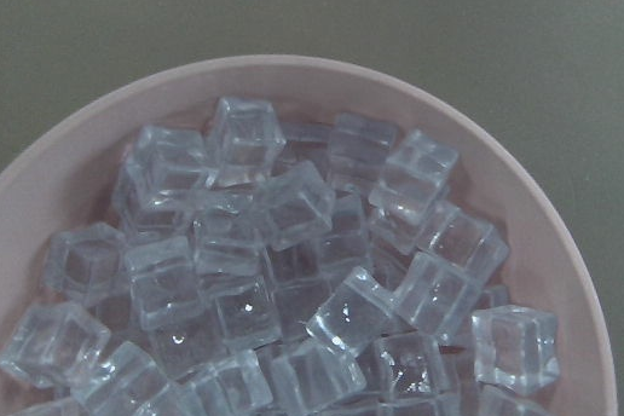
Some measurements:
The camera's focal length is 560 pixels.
The real-world width of the ice seen at (514, 335) is close to 2.6 cm.
